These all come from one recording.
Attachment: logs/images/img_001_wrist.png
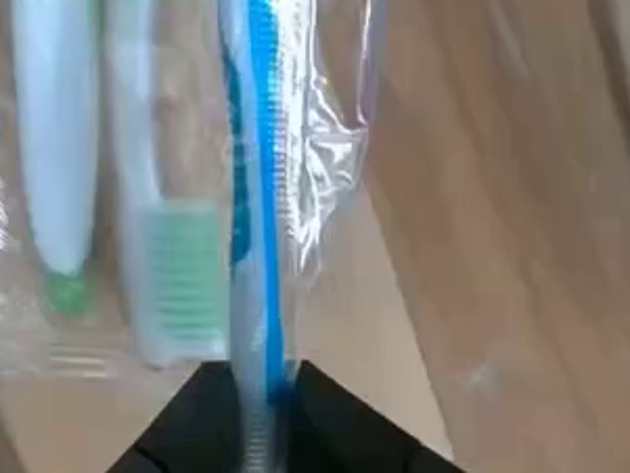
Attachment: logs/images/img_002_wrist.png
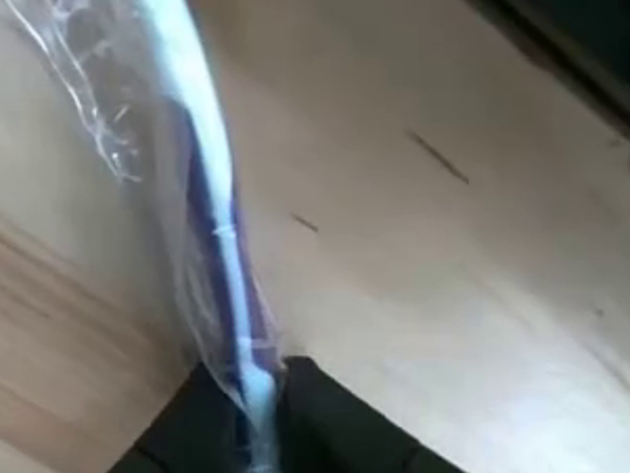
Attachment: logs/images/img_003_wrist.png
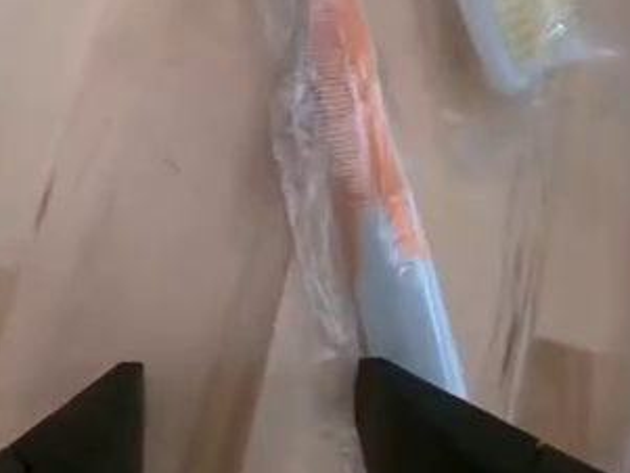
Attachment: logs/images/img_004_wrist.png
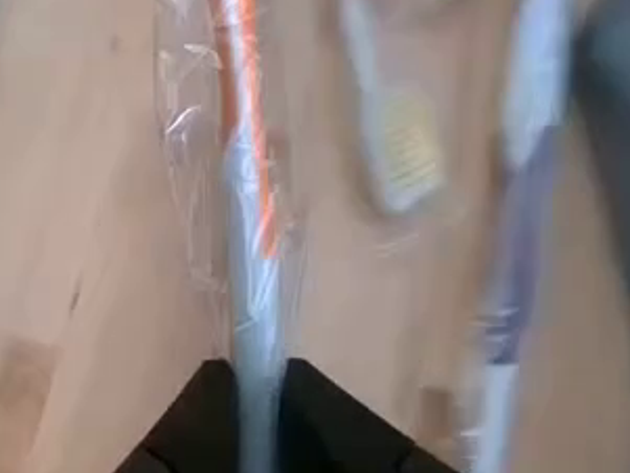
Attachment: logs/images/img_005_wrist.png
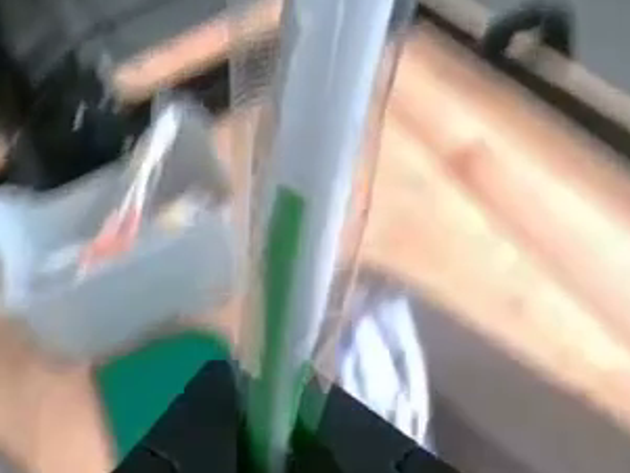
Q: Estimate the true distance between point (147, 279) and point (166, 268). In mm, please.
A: 15
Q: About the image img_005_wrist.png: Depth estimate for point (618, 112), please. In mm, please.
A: 541
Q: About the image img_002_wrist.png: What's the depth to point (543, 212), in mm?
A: 96
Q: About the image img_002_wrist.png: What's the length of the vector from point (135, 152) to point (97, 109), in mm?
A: 7
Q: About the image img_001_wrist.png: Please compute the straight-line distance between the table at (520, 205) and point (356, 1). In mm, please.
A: 45
